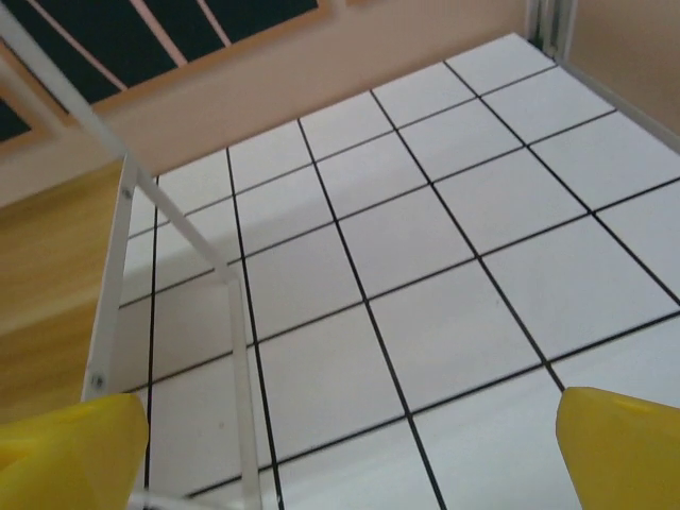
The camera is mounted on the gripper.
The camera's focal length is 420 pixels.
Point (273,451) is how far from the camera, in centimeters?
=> It's about 29.9 cm away.
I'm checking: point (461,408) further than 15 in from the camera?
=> no
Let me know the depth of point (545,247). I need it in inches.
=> Maybe 13.3 in.
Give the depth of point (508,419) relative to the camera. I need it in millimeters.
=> Roughly 270 mm from the viewpoint.
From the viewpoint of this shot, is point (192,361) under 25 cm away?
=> no
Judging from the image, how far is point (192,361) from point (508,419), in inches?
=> Close to 10.0 in.
